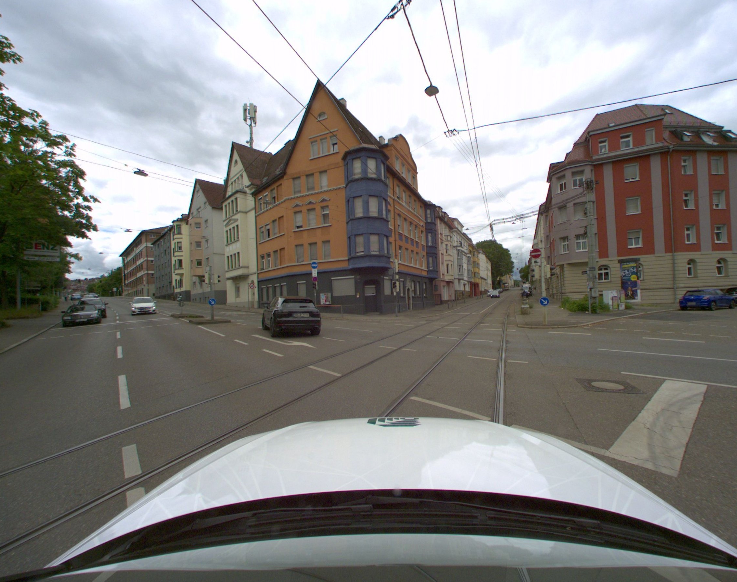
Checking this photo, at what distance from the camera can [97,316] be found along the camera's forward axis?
22.4 meters

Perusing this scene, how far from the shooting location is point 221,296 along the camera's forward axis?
162 ft

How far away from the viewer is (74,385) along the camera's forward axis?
22.7 ft

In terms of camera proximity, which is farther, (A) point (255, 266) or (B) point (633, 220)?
(A) point (255, 266)

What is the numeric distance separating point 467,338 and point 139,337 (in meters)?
14.0

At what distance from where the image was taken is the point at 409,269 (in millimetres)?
36457

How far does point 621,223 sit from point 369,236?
25568mm

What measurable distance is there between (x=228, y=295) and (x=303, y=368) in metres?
41.1

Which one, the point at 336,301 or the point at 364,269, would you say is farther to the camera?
the point at 336,301

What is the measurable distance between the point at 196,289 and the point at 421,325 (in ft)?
161

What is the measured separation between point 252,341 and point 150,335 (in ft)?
21.3

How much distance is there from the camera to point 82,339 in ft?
49.5

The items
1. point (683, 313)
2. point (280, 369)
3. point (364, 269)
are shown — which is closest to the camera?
point (280, 369)

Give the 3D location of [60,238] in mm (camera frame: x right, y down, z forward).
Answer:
(-19851, -3354, 21854)

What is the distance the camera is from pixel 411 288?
36.7 m

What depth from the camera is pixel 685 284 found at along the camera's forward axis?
2808cm

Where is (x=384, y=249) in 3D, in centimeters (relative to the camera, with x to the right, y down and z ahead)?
(146, -363, 2806)

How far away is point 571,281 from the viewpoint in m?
32.2

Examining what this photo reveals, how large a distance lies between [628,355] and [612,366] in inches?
66.8

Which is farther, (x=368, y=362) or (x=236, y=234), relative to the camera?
(x=236, y=234)

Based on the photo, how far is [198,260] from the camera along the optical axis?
172 ft

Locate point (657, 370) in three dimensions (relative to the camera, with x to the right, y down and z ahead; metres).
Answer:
(5.62, 1.54, 5.74)

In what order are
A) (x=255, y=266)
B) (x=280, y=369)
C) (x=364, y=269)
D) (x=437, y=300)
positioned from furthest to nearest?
(x=437, y=300) > (x=255, y=266) > (x=364, y=269) > (x=280, y=369)
